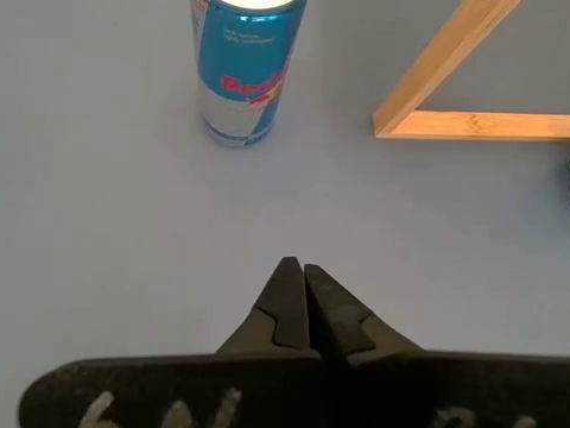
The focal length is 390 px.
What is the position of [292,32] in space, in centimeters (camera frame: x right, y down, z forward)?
(0.3, -8.2, 17.5)

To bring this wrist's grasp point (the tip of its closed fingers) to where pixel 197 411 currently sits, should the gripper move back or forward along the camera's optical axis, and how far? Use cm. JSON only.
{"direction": "back", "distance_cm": 7.3}

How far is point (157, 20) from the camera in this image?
11.34 inches

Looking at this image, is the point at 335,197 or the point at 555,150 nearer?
the point at 335,197

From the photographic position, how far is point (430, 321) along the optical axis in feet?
0.87

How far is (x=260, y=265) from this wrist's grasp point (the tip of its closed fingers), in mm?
149

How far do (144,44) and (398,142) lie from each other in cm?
20.5

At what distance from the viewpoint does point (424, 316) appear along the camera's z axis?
264 millimetres

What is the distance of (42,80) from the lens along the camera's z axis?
0.26 metres

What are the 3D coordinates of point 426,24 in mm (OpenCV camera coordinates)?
(119, -160, 329)

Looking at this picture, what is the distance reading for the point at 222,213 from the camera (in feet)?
0.85

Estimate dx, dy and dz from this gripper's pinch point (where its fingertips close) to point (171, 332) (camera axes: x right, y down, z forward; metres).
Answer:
(-0.075, 0.054, 0.123)

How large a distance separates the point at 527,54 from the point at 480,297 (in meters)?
0.22

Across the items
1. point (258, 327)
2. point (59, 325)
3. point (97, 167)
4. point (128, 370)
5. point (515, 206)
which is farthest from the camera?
point (515, 206)

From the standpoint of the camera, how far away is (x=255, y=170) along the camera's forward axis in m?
0.27

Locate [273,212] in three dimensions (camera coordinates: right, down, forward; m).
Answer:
(-0.008, -0.001, 0.267)

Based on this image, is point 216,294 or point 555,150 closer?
point 216,294

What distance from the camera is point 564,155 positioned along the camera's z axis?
0.32 meters

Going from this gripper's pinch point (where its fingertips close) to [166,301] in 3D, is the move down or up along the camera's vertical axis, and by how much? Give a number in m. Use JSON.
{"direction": "down", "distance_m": 0.036}

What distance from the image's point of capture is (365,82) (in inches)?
12.02

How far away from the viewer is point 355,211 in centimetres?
27.7

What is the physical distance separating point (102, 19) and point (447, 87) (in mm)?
274

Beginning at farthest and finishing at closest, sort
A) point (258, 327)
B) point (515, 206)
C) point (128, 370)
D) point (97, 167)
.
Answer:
1. point (515, 206)
2. point (97, 167)
3. point (258, 327)
4. point (128, 370)

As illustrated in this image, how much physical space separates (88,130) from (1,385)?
0.17 meters

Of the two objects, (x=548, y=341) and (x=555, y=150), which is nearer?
(x=548, y=341)

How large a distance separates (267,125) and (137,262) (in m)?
0.12
